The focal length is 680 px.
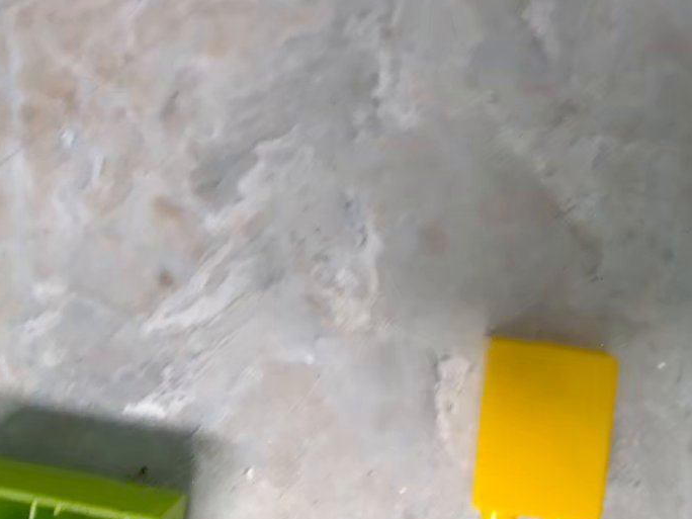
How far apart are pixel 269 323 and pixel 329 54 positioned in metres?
0.066

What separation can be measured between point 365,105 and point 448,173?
0.026 meters

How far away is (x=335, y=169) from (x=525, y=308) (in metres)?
0.059

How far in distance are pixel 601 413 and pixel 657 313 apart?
0.097ft

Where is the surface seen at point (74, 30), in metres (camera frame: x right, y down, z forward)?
(-0.067, -0.054, 0.181)

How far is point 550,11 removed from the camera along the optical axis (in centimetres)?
17.0

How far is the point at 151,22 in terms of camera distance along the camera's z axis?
0.588 ft

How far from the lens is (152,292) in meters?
0.180

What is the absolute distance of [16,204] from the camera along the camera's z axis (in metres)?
0.183

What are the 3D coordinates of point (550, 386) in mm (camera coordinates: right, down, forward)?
(51, 29, 161)

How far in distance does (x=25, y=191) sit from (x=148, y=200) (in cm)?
3.2

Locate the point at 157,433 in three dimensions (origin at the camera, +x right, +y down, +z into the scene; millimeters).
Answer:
(-48, 42, 181)

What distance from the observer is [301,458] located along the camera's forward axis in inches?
7.00

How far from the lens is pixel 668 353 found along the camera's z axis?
16.9 centimetres

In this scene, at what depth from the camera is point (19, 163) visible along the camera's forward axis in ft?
0.600

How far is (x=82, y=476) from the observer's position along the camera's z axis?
17.9cm

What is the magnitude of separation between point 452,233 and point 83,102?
3.90 inches

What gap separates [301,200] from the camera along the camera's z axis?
17.7 centimetres
